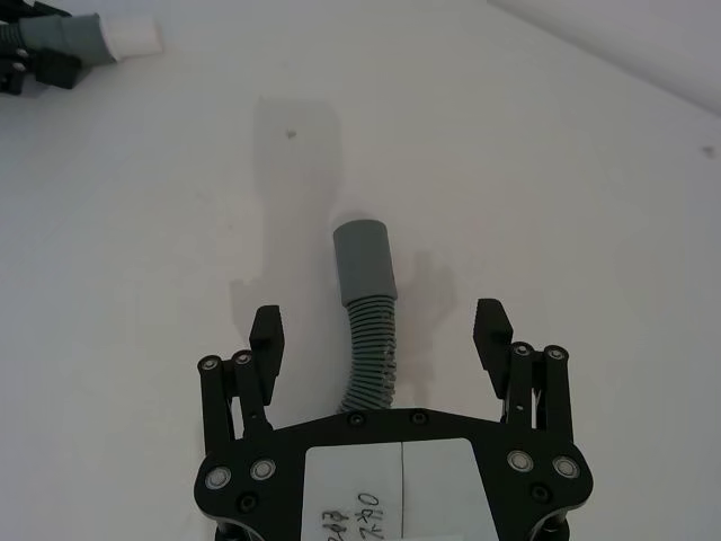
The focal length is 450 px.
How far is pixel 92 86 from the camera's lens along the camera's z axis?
28.8 centimetres

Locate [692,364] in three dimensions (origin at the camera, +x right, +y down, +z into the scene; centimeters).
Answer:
(20.0, 5.6, 26.3)

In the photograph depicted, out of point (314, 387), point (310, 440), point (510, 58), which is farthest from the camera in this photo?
point (510, 58)

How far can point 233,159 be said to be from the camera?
0.275m

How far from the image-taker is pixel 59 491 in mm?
205

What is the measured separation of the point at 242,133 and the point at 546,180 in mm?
200

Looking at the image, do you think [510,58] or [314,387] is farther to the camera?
[510,58]

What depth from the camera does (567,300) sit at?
263 millimetres

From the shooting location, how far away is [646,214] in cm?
29.5

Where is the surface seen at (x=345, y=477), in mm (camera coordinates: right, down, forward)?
(-3, 49, 104)

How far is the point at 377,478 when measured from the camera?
0.103m

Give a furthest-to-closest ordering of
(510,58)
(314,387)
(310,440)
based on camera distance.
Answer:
(510,58) > (314,387) > (310,440)

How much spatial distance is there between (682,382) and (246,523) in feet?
0.884

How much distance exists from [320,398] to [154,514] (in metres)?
0.093

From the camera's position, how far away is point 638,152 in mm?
316

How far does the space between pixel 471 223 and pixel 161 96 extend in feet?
0.710

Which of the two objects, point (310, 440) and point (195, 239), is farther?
point (195, 239)

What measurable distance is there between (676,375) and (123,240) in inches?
13.07

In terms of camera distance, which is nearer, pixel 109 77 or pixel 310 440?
pixel 310 440

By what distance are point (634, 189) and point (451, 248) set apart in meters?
0.145

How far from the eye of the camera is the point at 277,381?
0.234 metres

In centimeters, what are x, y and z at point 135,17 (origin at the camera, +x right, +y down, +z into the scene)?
(-14.9, -17.1, 29.6)

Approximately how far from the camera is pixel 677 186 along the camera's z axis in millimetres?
312
